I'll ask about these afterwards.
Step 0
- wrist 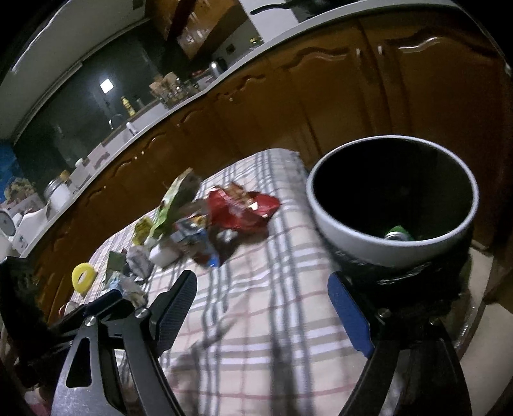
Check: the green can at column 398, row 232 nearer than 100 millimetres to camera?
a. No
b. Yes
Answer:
a
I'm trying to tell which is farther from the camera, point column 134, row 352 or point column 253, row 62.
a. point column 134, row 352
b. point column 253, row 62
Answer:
b
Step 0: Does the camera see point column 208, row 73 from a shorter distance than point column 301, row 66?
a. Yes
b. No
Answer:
b
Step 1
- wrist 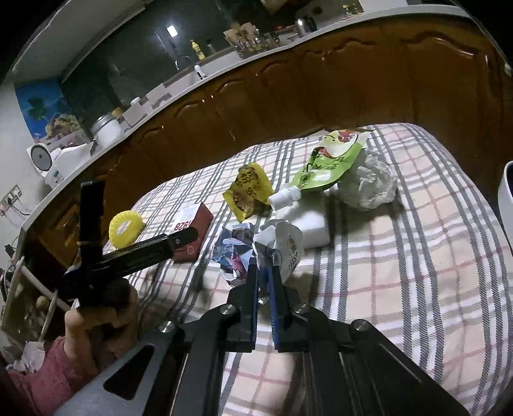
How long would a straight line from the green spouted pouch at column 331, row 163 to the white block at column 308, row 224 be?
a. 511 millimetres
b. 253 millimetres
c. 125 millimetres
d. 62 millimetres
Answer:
d
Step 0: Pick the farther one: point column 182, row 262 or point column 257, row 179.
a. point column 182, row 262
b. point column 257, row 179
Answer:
b
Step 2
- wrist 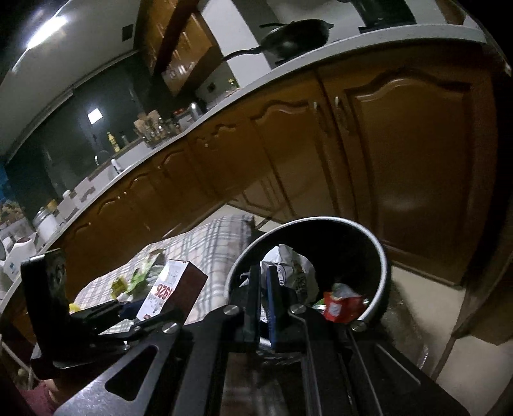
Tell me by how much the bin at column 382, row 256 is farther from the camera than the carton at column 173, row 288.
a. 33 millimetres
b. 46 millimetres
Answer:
b
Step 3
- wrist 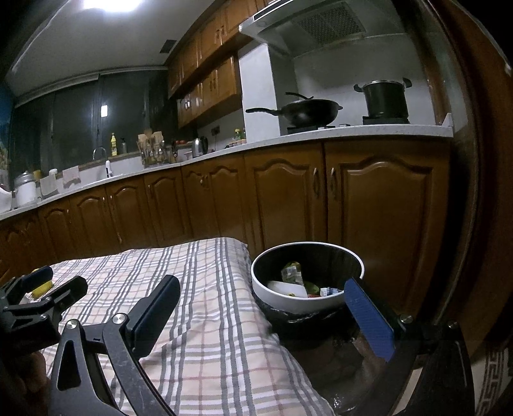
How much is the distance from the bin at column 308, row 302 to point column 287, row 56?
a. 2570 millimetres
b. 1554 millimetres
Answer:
b
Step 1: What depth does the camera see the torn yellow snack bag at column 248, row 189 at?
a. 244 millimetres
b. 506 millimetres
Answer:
a
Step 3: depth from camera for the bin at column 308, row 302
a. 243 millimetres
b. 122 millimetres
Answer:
a
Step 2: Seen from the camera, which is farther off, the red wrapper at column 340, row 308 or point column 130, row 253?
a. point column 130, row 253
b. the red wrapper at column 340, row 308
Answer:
a
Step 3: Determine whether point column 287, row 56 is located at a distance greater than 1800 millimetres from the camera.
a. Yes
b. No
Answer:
b
